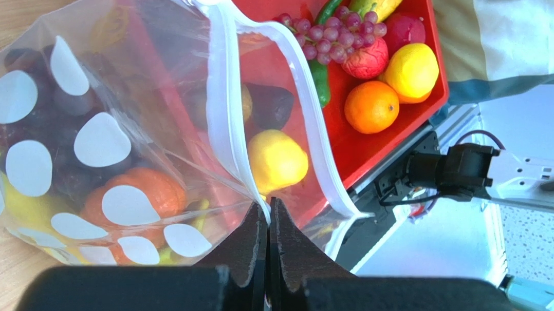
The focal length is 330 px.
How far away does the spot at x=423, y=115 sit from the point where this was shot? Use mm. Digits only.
507

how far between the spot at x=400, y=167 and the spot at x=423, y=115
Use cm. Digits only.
12.2

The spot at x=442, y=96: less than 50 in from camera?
yes

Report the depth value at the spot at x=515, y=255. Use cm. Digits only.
248.8

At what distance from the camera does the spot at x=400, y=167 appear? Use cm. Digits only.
59.8

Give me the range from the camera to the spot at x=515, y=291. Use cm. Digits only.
284.3

